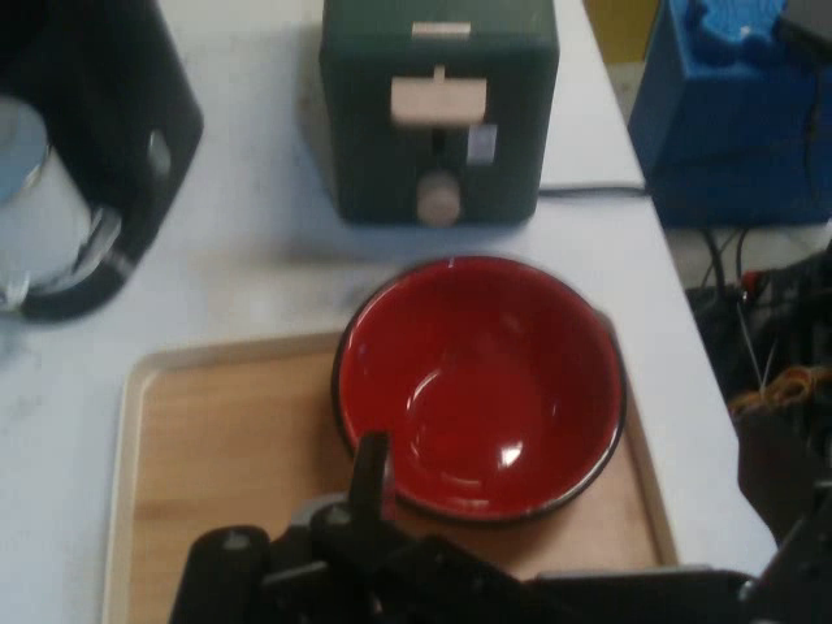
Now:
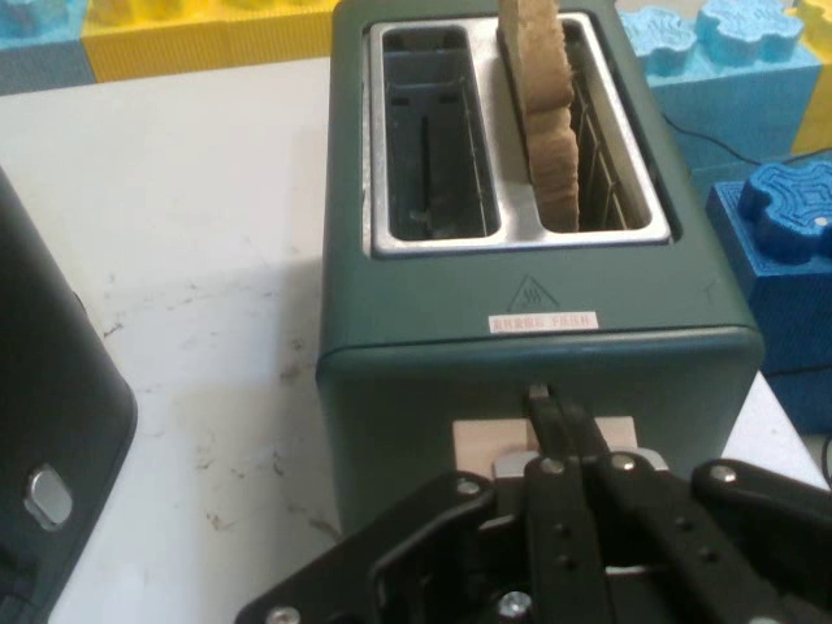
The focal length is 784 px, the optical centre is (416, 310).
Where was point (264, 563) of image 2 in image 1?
[289, 208]
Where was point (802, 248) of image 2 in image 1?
[728, 53]
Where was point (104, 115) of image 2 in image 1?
out of view
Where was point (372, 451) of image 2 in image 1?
[351, 107]
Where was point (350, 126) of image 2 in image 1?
out of view
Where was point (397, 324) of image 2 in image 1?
[364, 26]
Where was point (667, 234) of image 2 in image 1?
out of view
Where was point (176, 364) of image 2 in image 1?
[226, 92]
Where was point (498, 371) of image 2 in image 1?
[417, 54]
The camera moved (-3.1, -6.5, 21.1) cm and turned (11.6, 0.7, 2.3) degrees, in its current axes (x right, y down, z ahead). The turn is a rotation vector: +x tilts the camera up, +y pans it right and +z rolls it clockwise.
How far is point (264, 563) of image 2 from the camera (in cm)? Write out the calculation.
In image 1: (289, 208)
Lens distortion: small
Corrected for the turn = (289, 208) rotated by (-11.6, -0.7, -2.3) degrees = (279, 373)
Disparity in y = 373 - 563 = -190 px
Pixels from centre = 373 - 310 = 63 px
Depth = (focal length · move down - pixels from centre · move ahead) / disparity = (784 · (-6.5) - 63 · 21.1) / (-190) = (-5096 - 1329.3) / (-190) = -6425.3 / (-190) = 33.8 cm
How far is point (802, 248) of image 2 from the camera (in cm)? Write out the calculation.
In image 1: (728, 53)
Lens distortion: small
Corrected for the turn = (728, 53) rotated by (-11.6, -0.7, -2.3) degrees = (696, 209)
Disparity in x = 696 - 802 = -106 px
Pixels from centre = 696 - 416 = 280 px
Depth = (focal length · move right - pixels from centre · move ahead) / disparity = (784 · (-3.1) - 280 · 21.1) / (-106) = (-2430.4 - 5908) / (-106) = -8338.4 / (-106) = 78.7 cm
